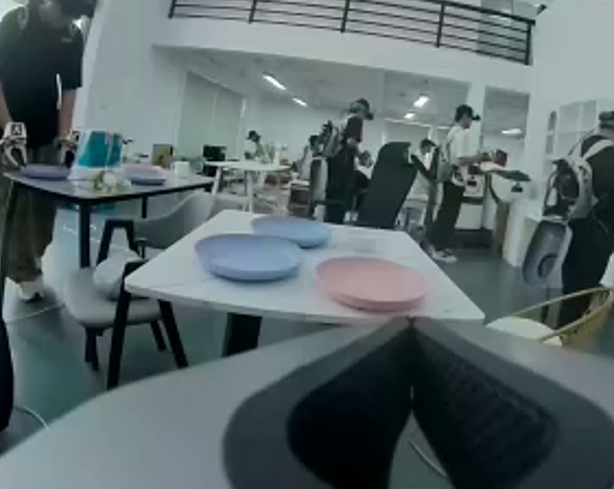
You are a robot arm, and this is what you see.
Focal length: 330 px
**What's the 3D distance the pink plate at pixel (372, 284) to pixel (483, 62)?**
roughly 4.72 metres

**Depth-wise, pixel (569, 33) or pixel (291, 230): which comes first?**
pixel (291, 230)

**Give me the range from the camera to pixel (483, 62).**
roughly 3.80 metres

